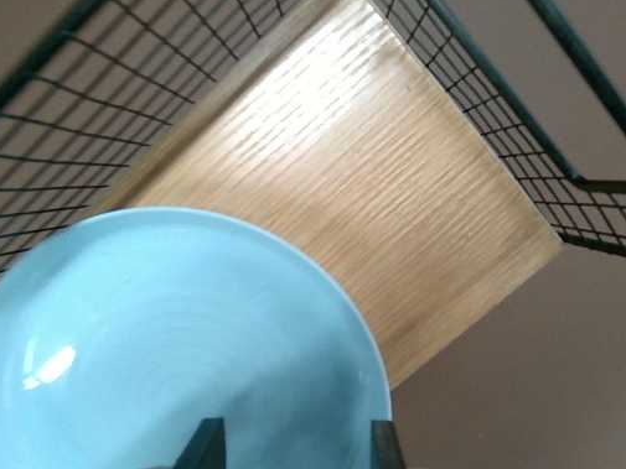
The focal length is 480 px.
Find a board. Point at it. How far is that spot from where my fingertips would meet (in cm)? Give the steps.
Where the fingertips would meet: pixel (301, 448), depth ≈ 16.4 cm
Board: pixel (342, 186), depth ≈ 20.7 cm
Forward = object depth - fingertip depth = 20.7 - 16.4 = 4.3 cm
Right of the fingertips ≈ 1.5 cm
Down from the fingertips ≈ -9.8 cm
Total distance = √(forward² + right² + down²) = √(4.3² + 1.5² + (-9.8)²) = 10.8 cm
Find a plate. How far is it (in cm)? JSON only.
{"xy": [119, 348], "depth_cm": 21.5}
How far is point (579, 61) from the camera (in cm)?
11.3
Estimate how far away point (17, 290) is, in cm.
19.7
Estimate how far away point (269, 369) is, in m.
0.22
